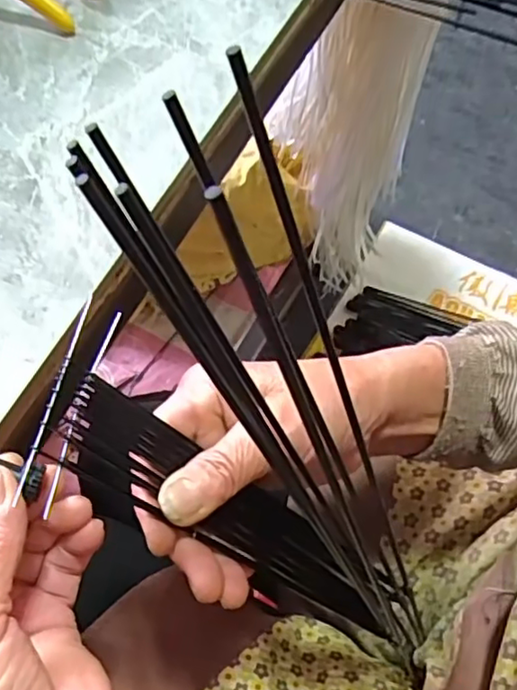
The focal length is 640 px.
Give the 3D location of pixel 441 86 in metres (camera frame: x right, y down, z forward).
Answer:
(0.401, -0.570, 1.619)

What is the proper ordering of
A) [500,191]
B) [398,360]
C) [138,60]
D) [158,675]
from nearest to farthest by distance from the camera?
1. [398,360]
2. [158,675]
3. [138,60]
4. [500,191]

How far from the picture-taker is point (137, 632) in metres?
0.394

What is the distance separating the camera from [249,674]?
38.8 centimetres

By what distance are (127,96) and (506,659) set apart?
0.379m

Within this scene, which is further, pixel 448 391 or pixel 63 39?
pixel 63 39

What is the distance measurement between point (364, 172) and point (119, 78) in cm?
68.9

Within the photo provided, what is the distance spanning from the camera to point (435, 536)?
440mm

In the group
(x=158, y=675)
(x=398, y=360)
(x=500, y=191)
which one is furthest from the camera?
(x=500, y=191)

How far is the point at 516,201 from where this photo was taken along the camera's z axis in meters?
1.499

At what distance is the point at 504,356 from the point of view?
0.336 m

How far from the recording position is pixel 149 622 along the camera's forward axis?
400 mm

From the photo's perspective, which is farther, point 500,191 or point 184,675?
point 500,191

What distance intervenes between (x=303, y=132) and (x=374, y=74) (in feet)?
0.399

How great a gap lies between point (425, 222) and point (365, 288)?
0.230 m

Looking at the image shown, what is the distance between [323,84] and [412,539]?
68.7cm

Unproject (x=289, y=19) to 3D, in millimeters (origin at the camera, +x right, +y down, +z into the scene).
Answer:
(16, -206, 453)

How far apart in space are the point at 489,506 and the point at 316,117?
692mm

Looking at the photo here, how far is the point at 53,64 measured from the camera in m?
0.420

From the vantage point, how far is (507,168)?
5.013 feet

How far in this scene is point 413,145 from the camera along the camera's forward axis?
5.228 feet

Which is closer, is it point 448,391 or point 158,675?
point 448,391

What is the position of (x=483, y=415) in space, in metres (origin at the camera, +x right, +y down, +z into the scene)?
(0.110, 0.037, 0.336)
